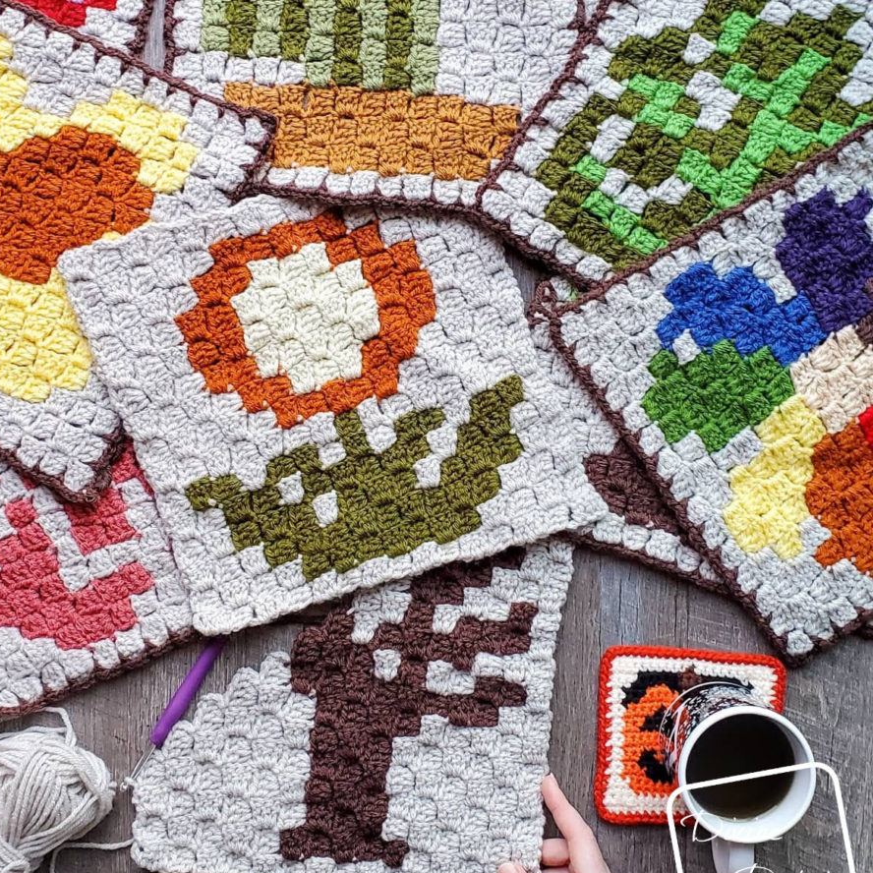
- measured depth of the white coffee mug near (763, 822): 0.869 m.
- the crochet granny square near (329, 397) measured width: 0.265 m.
- the orange pumpkin coaster near (644, 712) span across: 0.113 m.
- distance from camera to the crochet granny square near (329, 397): 0.933 m.
